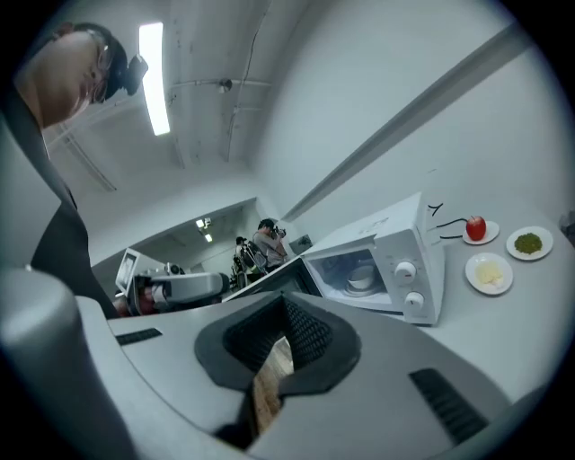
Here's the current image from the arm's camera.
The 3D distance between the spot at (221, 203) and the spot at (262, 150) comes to 49.6 inches.
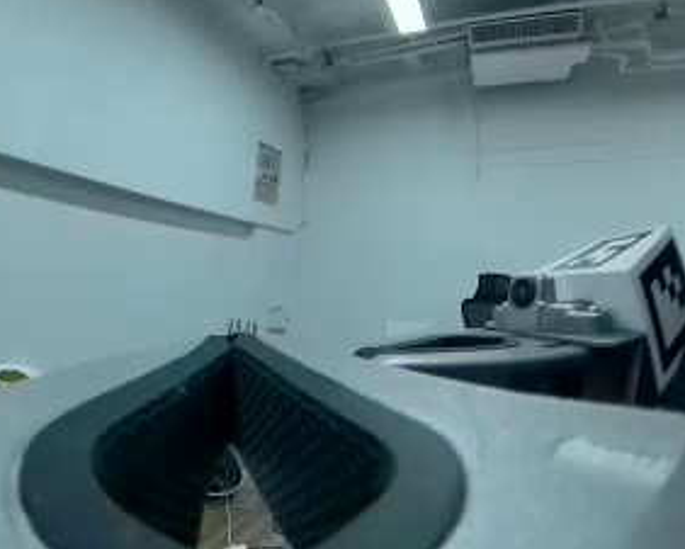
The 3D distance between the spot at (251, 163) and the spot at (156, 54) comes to 51.2 inches.
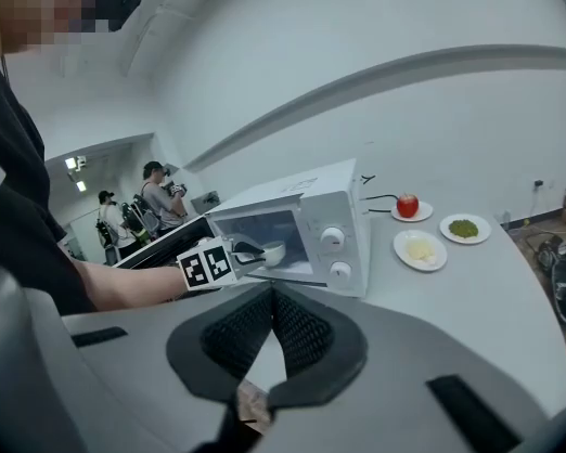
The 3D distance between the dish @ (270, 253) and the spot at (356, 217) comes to 9.7 inches.
